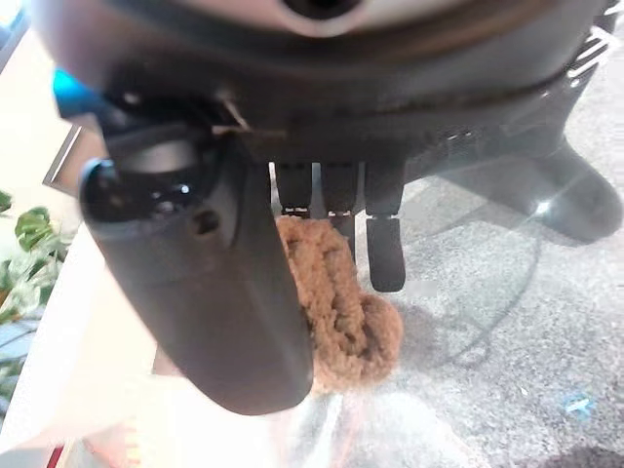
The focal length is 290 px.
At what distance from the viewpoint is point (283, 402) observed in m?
0.095

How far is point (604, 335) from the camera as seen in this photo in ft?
1.109

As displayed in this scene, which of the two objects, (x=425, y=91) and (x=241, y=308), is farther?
(x=241, y=308)

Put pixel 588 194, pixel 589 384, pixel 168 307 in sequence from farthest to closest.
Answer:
pixel 588 194 → pixel 589 384 → pixel 168 307

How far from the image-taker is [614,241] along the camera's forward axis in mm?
363

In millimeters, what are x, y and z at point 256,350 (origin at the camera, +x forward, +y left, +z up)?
(79, 15, -29)

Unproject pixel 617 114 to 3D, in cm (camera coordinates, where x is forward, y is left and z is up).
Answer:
(41.6, -44.2, 18.6)

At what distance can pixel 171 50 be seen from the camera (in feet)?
0.142

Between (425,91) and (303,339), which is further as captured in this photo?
(303,339)

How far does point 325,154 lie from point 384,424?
20.14 inches

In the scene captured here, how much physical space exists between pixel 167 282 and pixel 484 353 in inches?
18.26

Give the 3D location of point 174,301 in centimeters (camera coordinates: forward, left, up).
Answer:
(6.4, 3.0, -1.3)

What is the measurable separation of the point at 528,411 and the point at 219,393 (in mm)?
429

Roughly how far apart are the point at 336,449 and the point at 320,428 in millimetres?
47

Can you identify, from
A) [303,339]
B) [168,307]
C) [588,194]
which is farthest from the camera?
[588,194]

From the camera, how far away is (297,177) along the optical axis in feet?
0.393

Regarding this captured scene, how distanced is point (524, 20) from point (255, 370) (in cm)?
9.2

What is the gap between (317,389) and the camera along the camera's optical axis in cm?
10.8

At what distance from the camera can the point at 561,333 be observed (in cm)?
36.5

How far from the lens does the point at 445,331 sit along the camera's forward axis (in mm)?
453

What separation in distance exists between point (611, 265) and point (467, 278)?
164 millimetres

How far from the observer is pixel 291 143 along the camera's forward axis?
6.4 cm

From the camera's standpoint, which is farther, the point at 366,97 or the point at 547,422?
the point at 547,422
